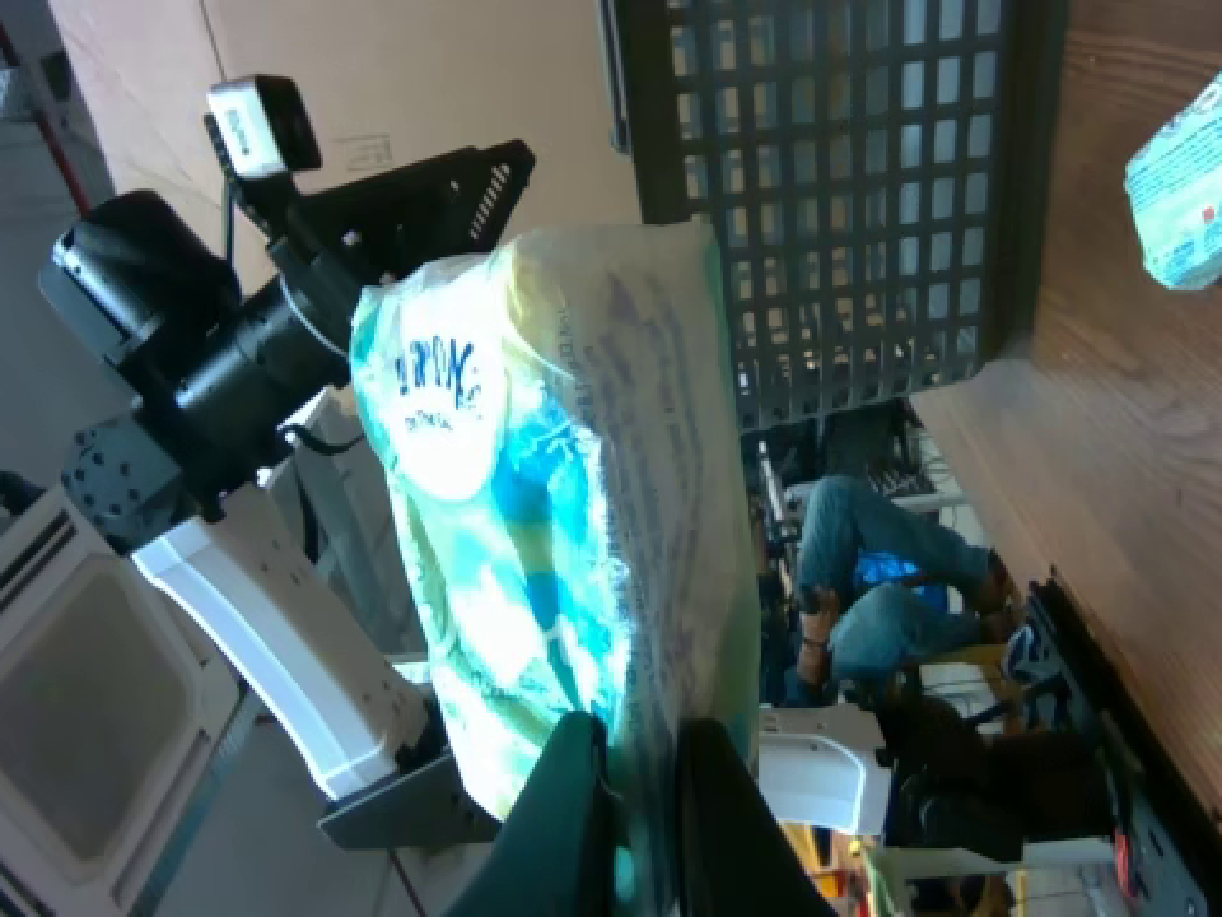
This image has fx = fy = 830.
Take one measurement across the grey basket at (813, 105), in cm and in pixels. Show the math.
Real size ≈ 23.3 cm
Opposite edges: (645, 215), (991, 215)
Apparent size = 991 − 645 = 346 px
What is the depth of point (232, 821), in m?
4.002
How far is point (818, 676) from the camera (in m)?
1.792
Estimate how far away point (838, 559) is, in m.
2.160
